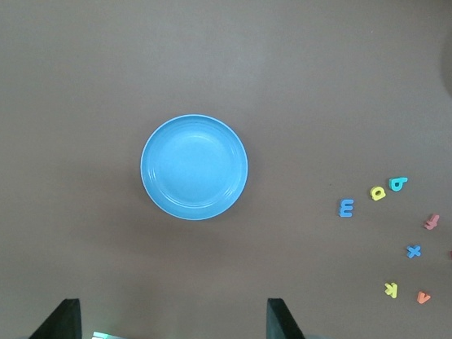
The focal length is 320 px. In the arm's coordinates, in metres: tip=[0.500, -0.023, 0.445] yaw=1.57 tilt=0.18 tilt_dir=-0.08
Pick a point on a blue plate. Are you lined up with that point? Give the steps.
Blue plate: at (195, 164)
Spot straight below the gripper: (191, 156)
Gap right in the image ~ 0.005 m
Gap up in the image ~ -0.015 m
Image right, in the arm's axes = (cos(yaw), sin(yaw)) = (cos(1.57), sin(1.57)) = (0.001, 1.000)
Image up, in the arm's axes = (-sin(yaw), cos(yaw)) = (-1.000, 0.001)
Move = gap right * image right + gap up * image up = 0.005 * (0.001, 1.000) + (-0.015) * (-1.000, 0.001) = (0.015, 0.005) m
Target = tip + move = (0.500, -0.023) + (0.015, 0.005) = (0.515, -0.018) m
Length of the move = sqrt(0.015**2 + 0.005**2) = 0.016 m
Lined up (within 0.02 m)? 0.016 < 0.02, so yes
